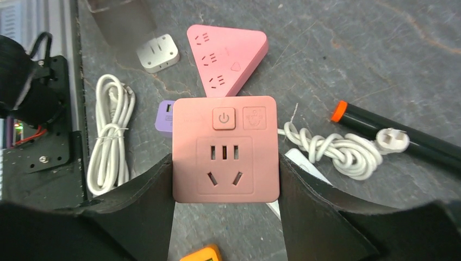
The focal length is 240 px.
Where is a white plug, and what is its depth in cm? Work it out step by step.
Pixel: (392, 138)
Edges: (390, 128), (393, 152)
Span in the image = sqrt((393 - 390)^2 + (152 - 128)^2) = 24 px
True span: about 3.1 cm
Distance from the camera = focal length * true span / span in the image = 240 * 3.1 / 24 = 31.0 cm
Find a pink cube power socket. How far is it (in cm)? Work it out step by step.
Pixel: (224, 127)
Edges: (224, 97), (226, 202)
Span in the image = sqrt((226 - 224)^2 + (202 - 97)^2) = 105 px
True span: about 5.7 cm
Distance from the camera = focal length * true span / span in the image = 240 * 5.7 / 105 = 13.0 cm
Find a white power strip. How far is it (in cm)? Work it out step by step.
Pixel: (157, 54)
Edges: (141, 63), (175, 45)
Span in the image = sqrt((175 - 141)^2 + (63 - 45)^2) = 38 px
True span: about 6.4 cm
Distance from the camera = focal length * true span / span in the image = 240 * 6.4 / 38 = 40.4 cm
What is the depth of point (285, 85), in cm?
38.2
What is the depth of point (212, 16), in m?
0.43
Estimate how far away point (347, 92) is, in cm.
37.4
